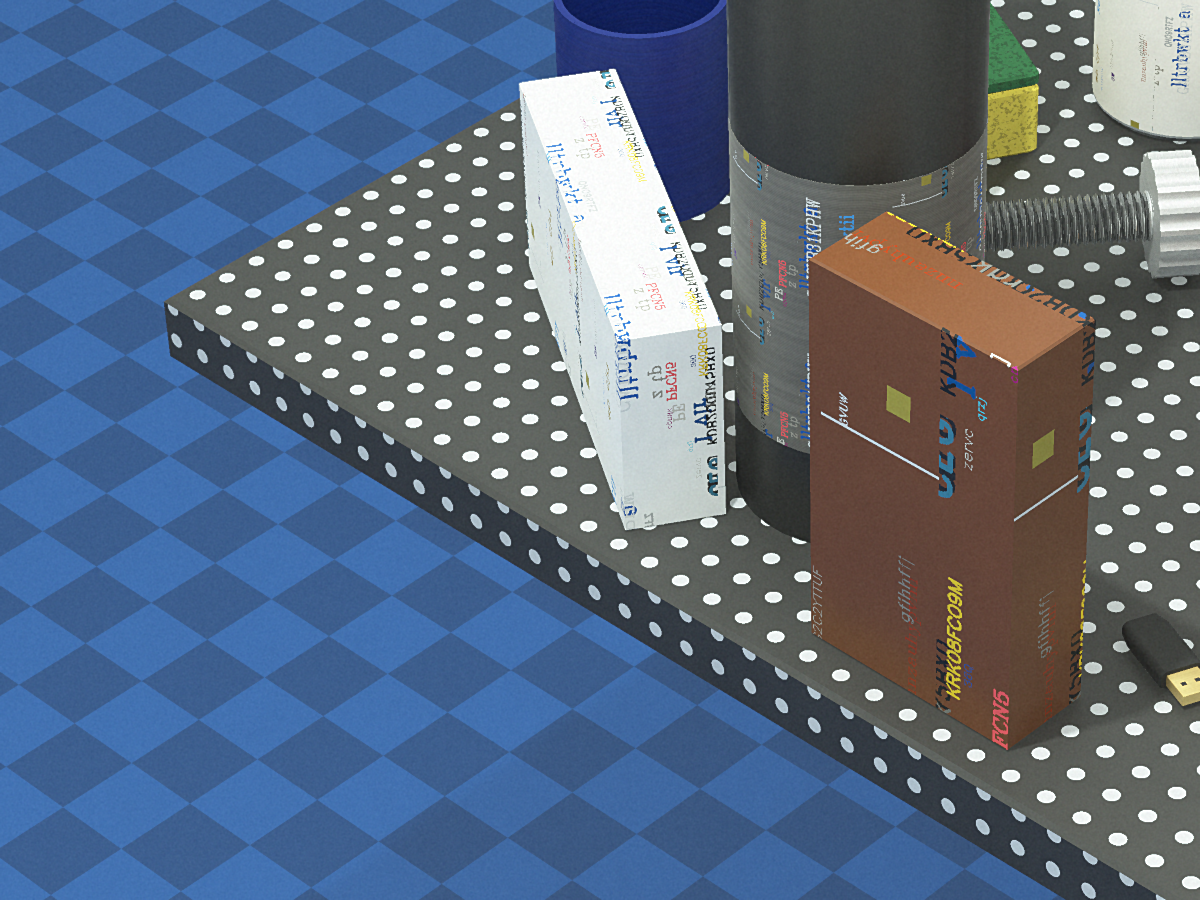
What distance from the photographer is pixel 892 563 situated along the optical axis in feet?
4.779

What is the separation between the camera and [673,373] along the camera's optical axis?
152.1 centimetres

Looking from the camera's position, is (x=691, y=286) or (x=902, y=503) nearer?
(x=902, y=503)

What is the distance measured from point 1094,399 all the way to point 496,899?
0.831m

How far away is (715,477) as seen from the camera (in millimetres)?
1553

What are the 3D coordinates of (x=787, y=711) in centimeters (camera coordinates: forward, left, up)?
(150.7, -6.5, -9.0)

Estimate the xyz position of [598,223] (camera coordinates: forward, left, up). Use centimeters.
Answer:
(156.3, 0.1, 8.1)

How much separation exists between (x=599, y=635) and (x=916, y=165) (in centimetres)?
110.9

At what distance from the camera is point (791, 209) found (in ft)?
4.811

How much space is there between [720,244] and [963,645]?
29.8 centimetres

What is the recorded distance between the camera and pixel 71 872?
239.2cm

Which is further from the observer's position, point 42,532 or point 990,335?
point 42,532

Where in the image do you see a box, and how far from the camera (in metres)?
(949, 475), 1.412 metres

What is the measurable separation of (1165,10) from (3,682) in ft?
3.409

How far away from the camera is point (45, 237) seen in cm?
288.1

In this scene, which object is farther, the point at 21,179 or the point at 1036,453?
the point at 21,179

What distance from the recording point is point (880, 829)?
239.7 cm

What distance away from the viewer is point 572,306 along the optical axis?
159.7 centimetres
